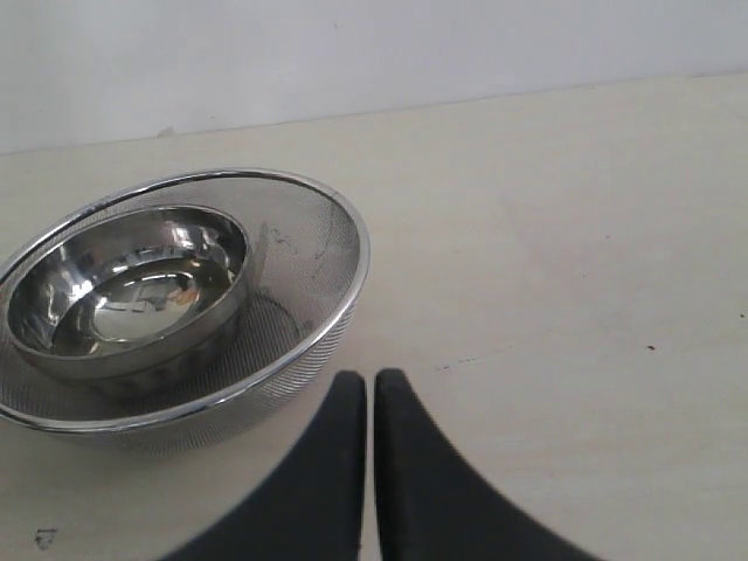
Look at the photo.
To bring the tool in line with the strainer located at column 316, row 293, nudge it left.
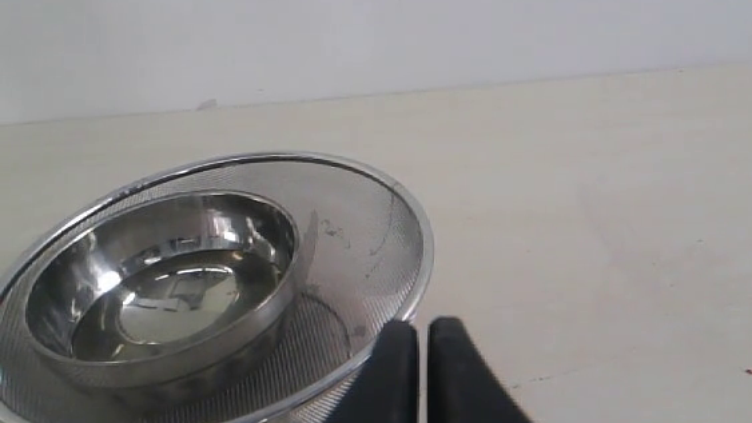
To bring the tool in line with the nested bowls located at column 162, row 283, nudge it left.
